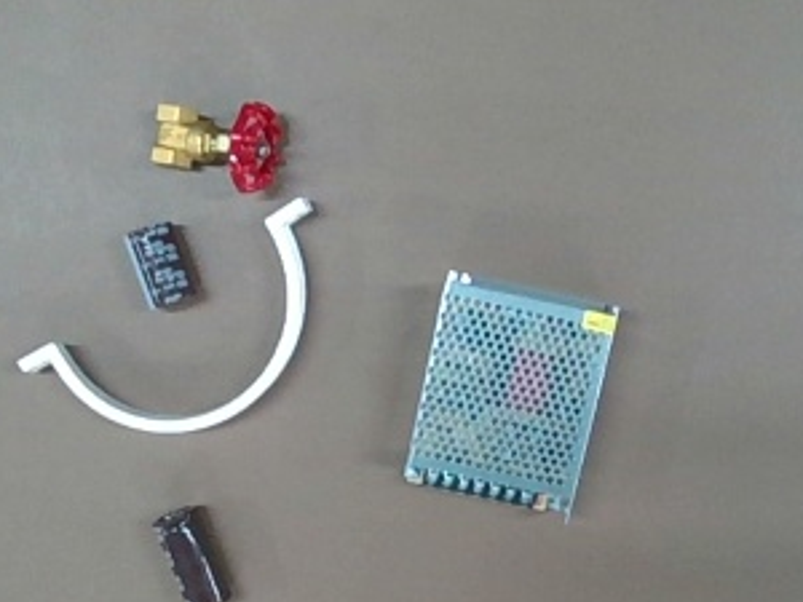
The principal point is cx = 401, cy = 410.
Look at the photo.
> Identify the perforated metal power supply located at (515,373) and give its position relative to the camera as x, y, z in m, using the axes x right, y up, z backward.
(0.065, 0.021, -0.597)
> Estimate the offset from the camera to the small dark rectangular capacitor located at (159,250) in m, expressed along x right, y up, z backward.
(-0.142, 0.093, -0.606)
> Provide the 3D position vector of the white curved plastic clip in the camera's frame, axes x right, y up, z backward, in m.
(-0.208, 0.031, -0.617)
